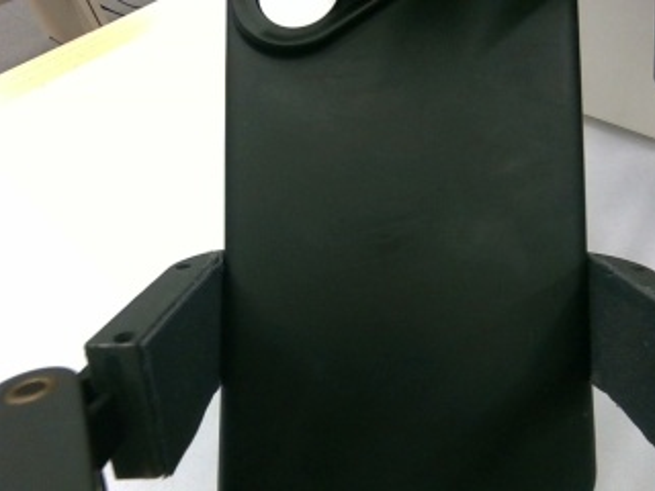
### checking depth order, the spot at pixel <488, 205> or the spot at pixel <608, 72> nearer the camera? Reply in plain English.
Pretty sure it's the spot at pixel <488, 205>.

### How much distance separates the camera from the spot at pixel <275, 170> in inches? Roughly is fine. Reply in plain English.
Around 3 inches.

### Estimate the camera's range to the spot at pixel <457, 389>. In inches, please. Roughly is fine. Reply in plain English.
I'd estimate 3 inches.

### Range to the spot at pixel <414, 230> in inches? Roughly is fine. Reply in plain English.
About 3 inches from the camera.

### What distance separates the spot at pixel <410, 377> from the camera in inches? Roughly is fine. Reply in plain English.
I'd say 3 inches.

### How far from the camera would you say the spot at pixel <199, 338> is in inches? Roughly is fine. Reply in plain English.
The depth is 3 inches.

